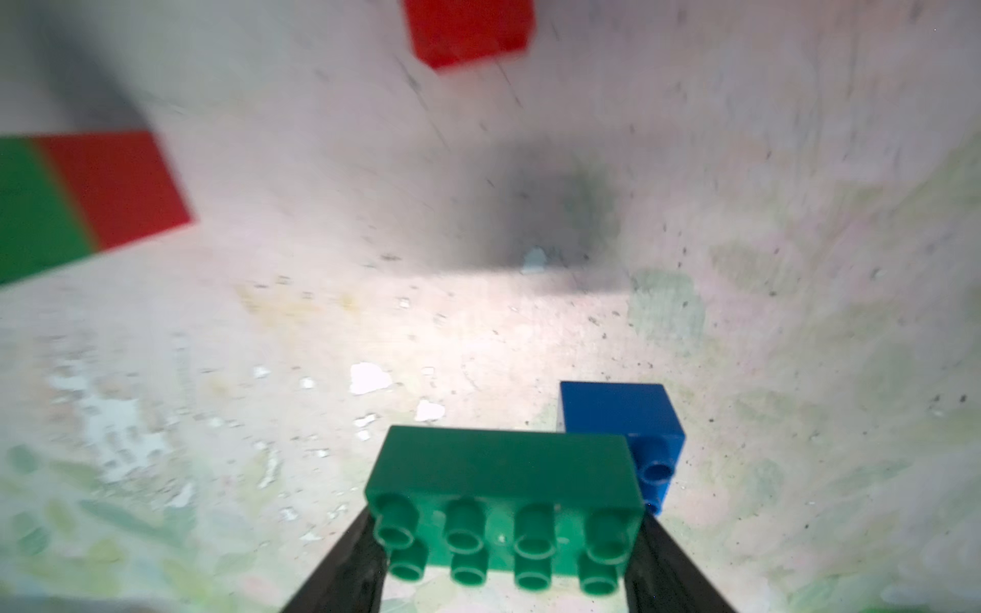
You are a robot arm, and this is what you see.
The green brick seen at [482, 501] is how far from the camera? Reply in plain English.
Answer: Its depth is about 7.2cm.
What's the span of the green brick seen at [482, 501] along its longest direction? Reply in plain English.
Answer: That's around 5.8cm.
